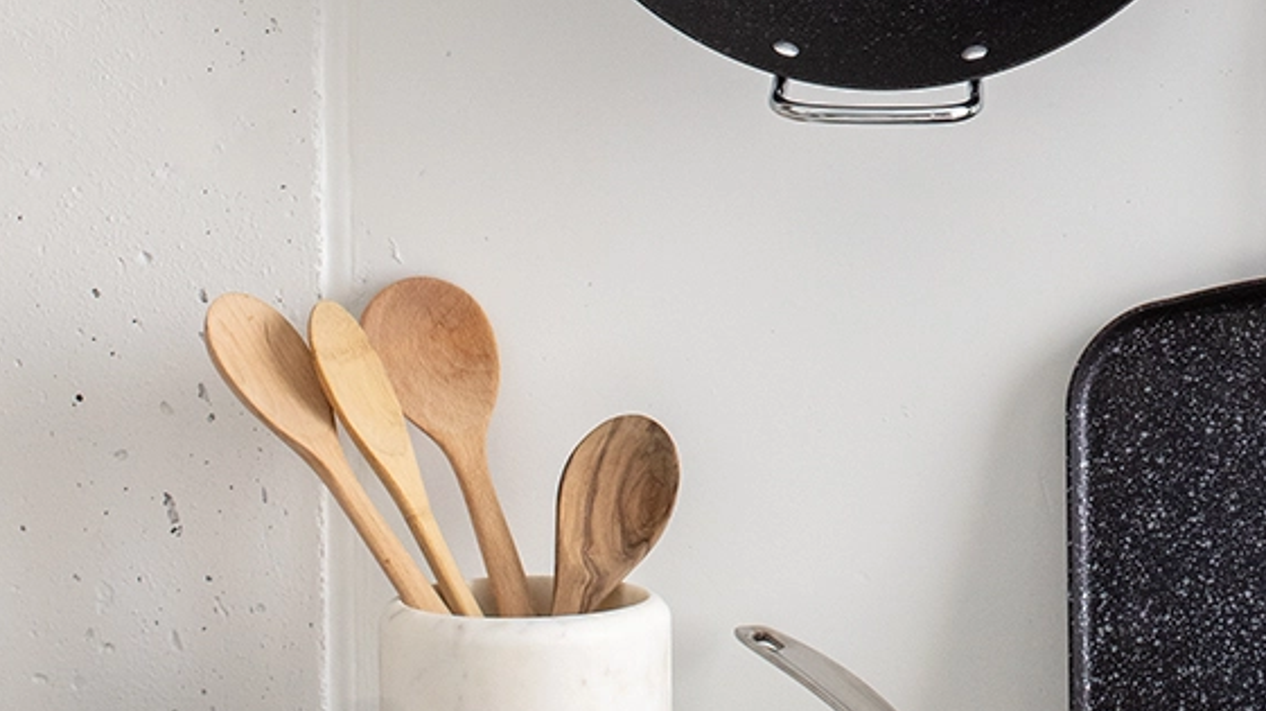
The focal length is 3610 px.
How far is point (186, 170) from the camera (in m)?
1.62
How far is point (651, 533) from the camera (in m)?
1.60
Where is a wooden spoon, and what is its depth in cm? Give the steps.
Position in the image: (452, 405)
Endpoints: (409, 281), (522, 615)
Apparent span = √((522 − 409)² + (615 − 281)²) = 353 px
Real span ≈ 15.7 cm
Depth = focal length × real span / apparent span = 3610 × 15.7 / 353 = 160.6 cm
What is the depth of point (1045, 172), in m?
1.65
